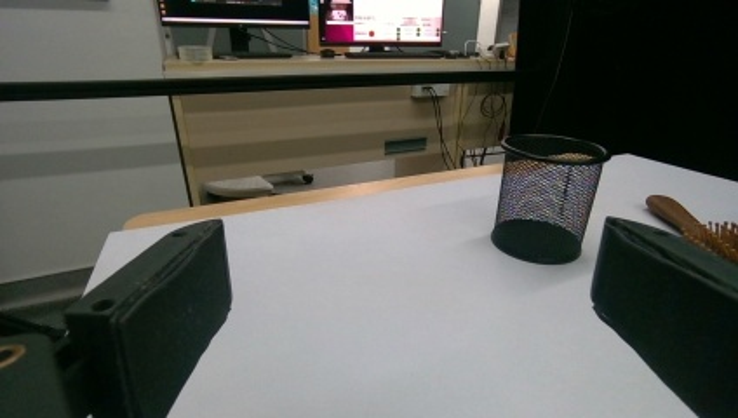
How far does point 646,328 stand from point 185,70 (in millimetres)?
1386

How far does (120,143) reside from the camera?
1219mm

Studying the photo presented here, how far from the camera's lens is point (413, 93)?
159.3 centimetres

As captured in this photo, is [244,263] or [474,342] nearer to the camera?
[474,342]

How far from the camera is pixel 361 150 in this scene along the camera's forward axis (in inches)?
63.32

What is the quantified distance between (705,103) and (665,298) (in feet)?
5.065

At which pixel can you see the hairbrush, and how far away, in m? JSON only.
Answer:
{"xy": [697, 229], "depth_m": 0.368}

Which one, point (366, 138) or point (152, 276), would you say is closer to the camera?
point (152, 276)

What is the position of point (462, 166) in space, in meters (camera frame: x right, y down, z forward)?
(0.456, -0.203, 1.830)

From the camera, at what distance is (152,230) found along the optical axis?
0.388 meters

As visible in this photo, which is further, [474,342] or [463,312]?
[463,312]

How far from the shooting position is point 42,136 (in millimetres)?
1129

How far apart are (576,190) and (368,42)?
1.636m

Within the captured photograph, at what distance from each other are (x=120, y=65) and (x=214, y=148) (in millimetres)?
375

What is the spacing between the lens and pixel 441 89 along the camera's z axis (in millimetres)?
1630

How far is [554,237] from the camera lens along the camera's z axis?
1.069 feet

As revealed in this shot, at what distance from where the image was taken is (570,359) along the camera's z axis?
23.2 centimetres

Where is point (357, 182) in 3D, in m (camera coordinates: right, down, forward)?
(-0.062, -0.155, 2.242)

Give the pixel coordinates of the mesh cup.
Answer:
(547,195)
